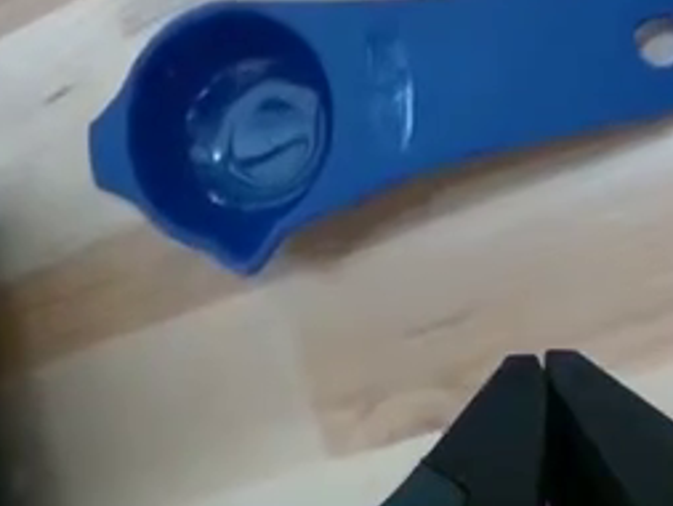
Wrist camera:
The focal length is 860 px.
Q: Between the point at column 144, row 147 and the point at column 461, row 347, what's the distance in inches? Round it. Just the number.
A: 3
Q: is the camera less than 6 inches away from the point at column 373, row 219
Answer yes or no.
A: No.
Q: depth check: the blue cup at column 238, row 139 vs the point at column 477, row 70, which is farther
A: blue cup at column 238, row 139
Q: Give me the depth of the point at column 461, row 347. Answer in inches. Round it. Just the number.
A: 7
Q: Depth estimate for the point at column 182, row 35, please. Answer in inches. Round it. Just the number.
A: 8
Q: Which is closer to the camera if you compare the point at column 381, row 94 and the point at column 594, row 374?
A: point at column 594, row 374
